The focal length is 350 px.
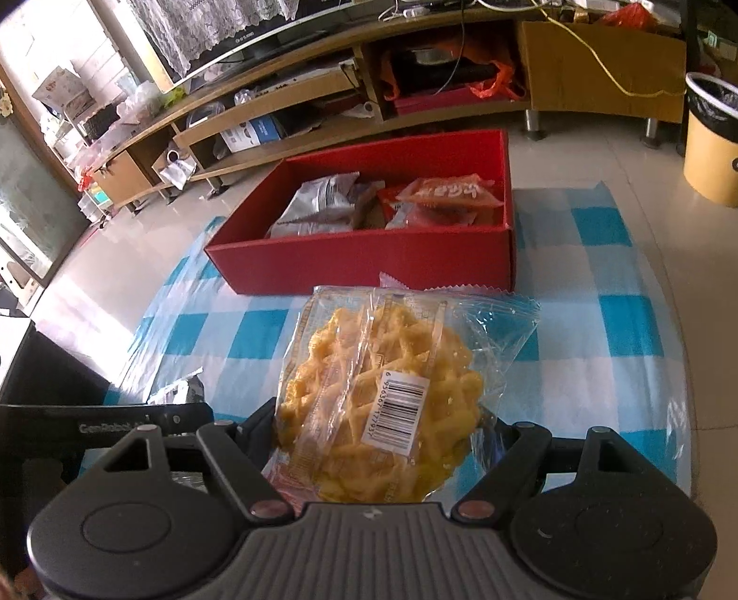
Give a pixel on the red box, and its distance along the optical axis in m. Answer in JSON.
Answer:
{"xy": [369, 259], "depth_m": 0.274}

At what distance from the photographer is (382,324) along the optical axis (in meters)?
0.120

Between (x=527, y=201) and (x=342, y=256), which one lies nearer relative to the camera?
(x=342, y=256)

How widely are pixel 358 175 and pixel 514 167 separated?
1.835ft

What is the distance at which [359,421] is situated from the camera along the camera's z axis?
0.336ft

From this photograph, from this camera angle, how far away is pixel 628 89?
542 mm

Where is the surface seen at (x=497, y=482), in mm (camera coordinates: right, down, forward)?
(27, 37, 63)

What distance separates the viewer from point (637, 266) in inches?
9.65

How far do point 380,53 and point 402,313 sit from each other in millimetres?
920

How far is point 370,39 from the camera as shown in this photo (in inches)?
27.35

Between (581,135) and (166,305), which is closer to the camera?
(166,305)

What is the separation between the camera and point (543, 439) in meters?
0.080

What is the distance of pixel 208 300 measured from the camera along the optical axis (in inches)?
15.32

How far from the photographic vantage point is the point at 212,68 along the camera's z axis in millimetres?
1114

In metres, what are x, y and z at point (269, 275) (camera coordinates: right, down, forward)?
(-0.095, -0.024, 0.329)

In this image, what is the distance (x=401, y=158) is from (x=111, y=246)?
1.799 m

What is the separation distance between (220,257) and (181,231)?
3.471 feet

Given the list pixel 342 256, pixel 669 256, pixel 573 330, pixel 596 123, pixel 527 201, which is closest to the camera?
pixel 573 330
